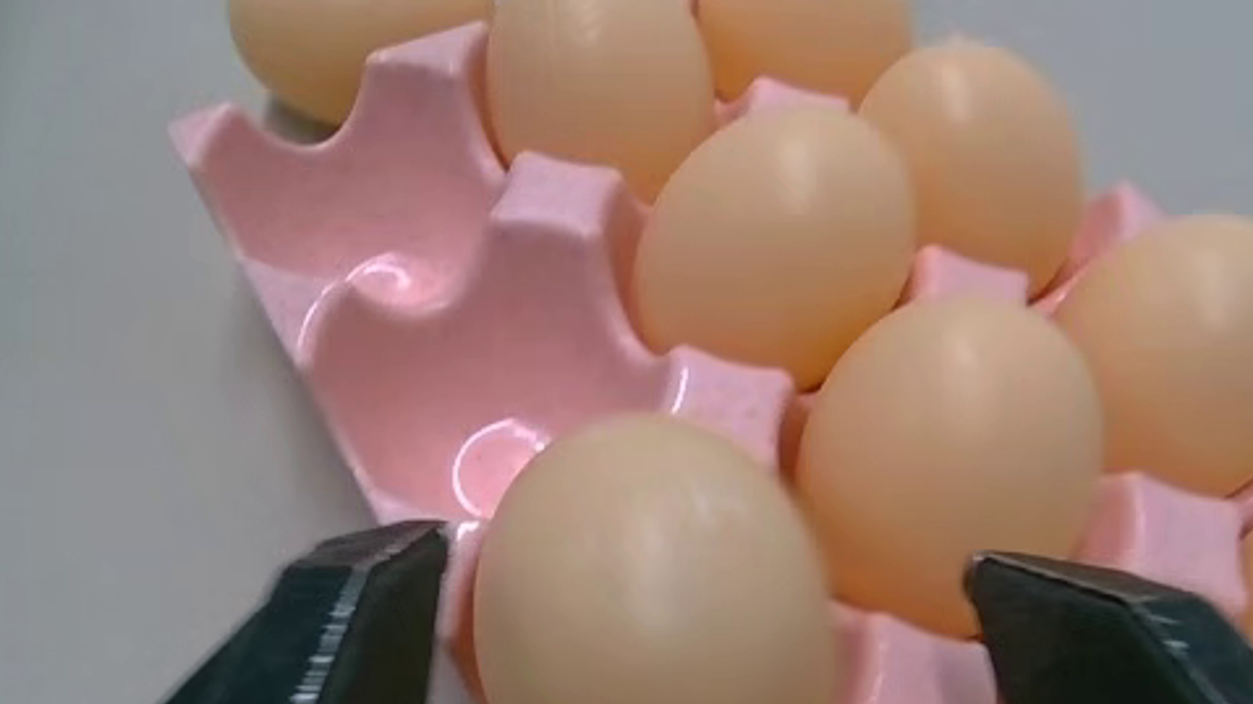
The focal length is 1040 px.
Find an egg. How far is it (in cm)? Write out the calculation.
Pixel: (650, 624)
Endpoints: (482, 682), (823, 580)
Apparent size = √((823 - 482)² + (682 - 580)²) = 356 px
Physical size ≈ 3.7 cm
Distance from the camera = focal length · physical size / apparent size = 1040 · 3.7 / 356 = 10.8 cm
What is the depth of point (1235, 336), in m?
0.143
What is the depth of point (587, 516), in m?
0.105
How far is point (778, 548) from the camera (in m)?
0.107
